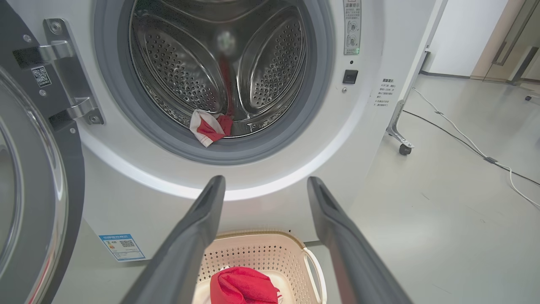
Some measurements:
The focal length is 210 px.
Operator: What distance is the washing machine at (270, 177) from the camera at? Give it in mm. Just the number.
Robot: 417
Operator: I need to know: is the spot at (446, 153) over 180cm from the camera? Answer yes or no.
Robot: No
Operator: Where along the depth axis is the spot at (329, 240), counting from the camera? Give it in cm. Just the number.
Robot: 7.6
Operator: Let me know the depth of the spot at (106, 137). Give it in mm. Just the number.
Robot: 315
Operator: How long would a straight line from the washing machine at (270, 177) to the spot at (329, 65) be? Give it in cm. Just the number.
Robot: 22.7
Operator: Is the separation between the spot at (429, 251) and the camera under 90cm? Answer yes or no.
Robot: Yes
